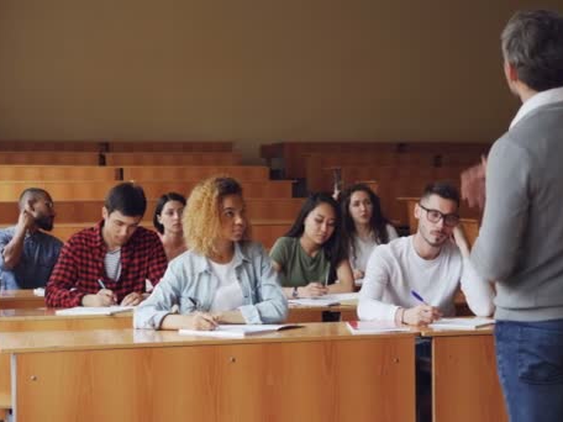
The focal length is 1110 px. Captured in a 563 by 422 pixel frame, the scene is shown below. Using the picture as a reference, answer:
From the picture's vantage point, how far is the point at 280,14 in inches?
476

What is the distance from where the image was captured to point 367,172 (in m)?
8.94

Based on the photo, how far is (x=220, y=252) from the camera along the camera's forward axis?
374 cm

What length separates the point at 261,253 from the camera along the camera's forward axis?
3.77 m

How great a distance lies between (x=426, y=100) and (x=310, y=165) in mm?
3363

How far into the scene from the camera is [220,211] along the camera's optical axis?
144 inches

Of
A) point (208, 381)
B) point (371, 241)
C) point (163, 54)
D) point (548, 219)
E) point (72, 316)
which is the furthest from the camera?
point (163, 54)

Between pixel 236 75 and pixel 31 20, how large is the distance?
7.30 feet

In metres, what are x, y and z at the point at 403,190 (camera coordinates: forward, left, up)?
(8.35, -0.92, 0.15)

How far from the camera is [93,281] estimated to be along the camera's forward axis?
451 cm

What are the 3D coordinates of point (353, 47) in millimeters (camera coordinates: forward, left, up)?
(12328, -804, 1821)

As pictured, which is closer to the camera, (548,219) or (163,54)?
(548,219)

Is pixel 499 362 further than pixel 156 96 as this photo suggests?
No

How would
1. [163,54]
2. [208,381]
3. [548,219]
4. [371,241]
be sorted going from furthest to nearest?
[163,54], [371,241], [208,381], [548,219]

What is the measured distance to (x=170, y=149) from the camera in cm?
1117

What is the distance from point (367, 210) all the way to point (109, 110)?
636 cm

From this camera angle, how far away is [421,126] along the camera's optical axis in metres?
12.5

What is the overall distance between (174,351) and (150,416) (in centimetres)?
20

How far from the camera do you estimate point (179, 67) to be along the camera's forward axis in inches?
466

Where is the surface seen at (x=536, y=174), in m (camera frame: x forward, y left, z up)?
(2.01, -0.46, 0.07)

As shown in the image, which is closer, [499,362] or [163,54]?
[499,362]

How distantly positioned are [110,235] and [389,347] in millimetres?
1568

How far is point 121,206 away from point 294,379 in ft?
4.57
